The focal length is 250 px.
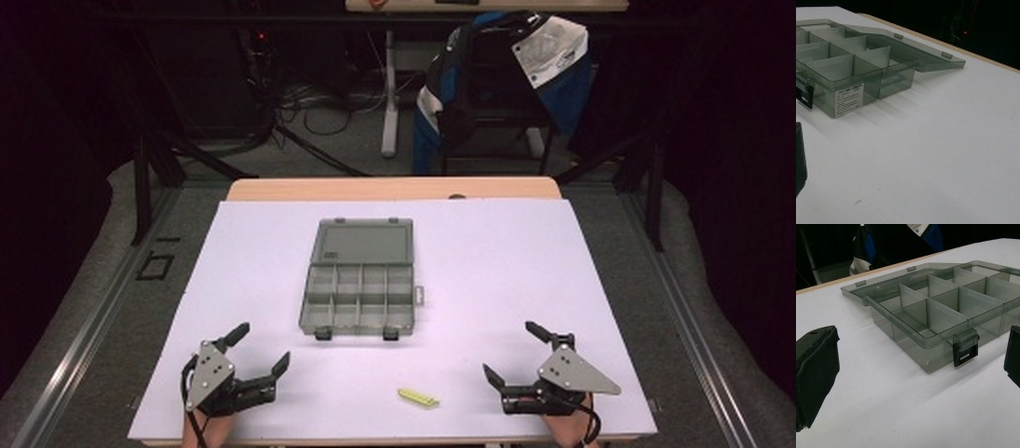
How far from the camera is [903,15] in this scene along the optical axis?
1.509m

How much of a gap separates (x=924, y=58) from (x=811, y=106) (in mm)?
238

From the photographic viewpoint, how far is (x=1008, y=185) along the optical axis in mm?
209

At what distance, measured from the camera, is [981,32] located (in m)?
1.907

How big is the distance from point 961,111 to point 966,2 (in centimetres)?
179.3

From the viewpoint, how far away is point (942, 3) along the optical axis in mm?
1452

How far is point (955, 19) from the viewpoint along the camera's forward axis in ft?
6.301

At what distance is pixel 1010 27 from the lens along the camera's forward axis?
181.2 cm

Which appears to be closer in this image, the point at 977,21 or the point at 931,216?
the point at 931,216

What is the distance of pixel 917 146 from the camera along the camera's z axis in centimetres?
23.4

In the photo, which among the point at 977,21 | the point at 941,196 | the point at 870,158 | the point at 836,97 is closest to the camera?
the point at 941,196

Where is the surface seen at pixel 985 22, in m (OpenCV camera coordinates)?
(0.574, -0.660, 1.865)

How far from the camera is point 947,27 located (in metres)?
1.972

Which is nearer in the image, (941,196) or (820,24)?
(941,196)

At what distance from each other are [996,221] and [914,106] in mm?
154

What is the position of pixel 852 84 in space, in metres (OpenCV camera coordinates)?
(-0.054, -0.026, 0.241)

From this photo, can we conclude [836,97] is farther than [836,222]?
Yes

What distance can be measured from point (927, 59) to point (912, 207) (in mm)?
300

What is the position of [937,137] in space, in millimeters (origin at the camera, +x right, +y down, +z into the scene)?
(29, 26, 249)

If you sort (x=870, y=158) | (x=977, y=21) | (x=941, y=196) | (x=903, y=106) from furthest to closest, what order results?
(x=977, y=21) → (x=903, y=106) → (x=870, y=158) → (x=941, y=196)

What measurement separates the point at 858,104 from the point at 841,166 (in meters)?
0.086

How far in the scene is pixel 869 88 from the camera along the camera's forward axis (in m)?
0.265

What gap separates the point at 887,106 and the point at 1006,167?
0.453 feet
